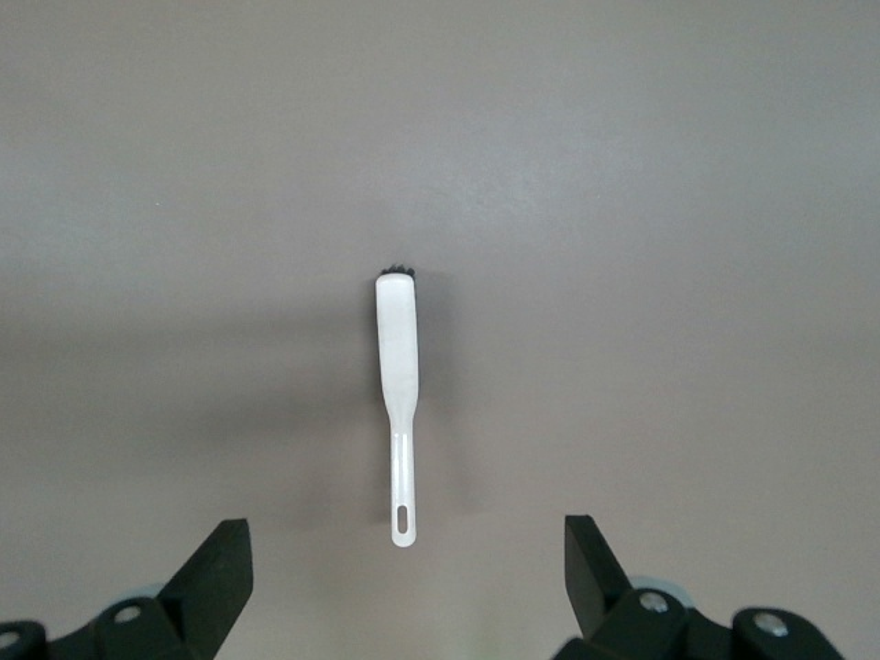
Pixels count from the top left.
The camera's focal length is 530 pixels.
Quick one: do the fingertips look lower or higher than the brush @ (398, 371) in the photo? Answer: lower
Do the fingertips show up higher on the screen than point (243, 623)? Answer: yes
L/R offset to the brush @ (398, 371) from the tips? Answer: 3.3 cm to the left
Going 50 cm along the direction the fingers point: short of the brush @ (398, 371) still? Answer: no
